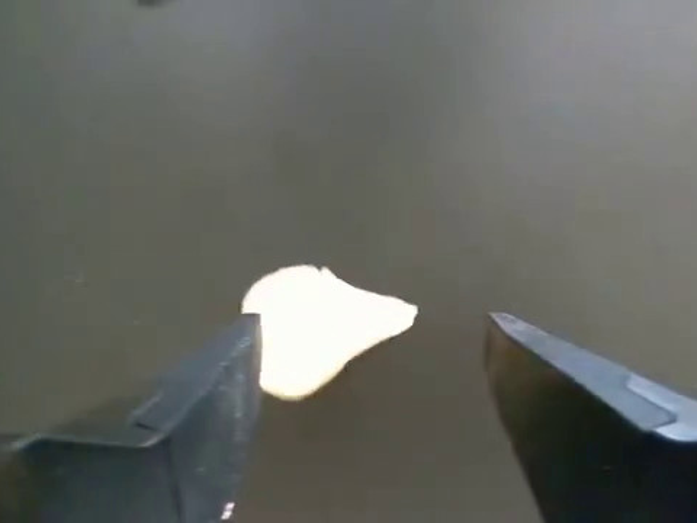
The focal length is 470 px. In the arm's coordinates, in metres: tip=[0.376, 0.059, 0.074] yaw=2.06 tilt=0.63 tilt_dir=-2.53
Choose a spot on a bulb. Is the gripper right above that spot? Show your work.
Bulb: pixel (312, 327)
Where the gripper would land: (386, 361)
Offset right in the image ≈ -0.027 m
Offset up in the image ≈ 0.012 m
Image right, in the arm's axes = (cos(yaw), sin(yaw)) = (cos(2.06), sin(2.06)) = (-0.470, 0.883)
Image up, in the arm's axes = (-sin(yaw), cos(yaw)) = (-0.883, -0.470)
Move = offset right * image right + offset up * image up = -0.027 * (-0.470, 0.883) + 0.012 * (-0.883, -0.470) = (0.002, -0.029) m
Target = tip + move = (0.376, 0.059) + (0.002, -0.029) = (0.378, 0.030) m
Length of the move = sqrt(0.002^2 + (-0.029)^2) = 0.029 m
Lined up (within 0.02 m)? 0.029 >= 0.02, so no
